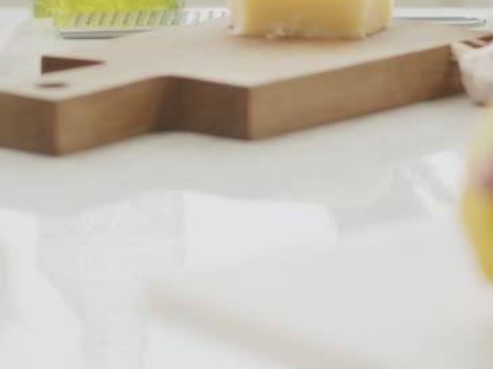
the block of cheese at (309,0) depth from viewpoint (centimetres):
122
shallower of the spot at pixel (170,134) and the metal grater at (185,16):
spot at pixel (170,134)
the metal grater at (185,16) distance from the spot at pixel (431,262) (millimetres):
614
